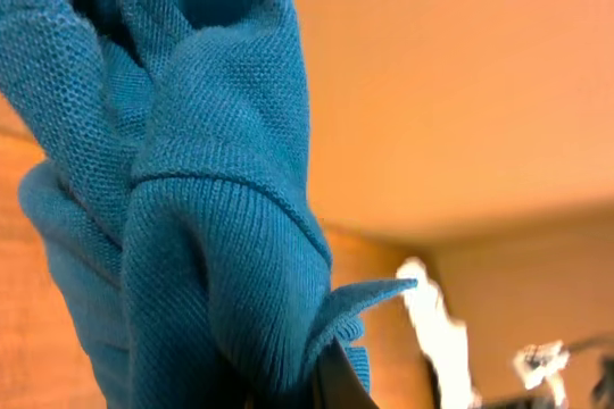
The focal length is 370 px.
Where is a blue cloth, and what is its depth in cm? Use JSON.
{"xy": [167, 270], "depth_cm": 7.5}
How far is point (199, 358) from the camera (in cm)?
7.6
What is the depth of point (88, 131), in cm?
8.2
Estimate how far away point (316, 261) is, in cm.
9.0
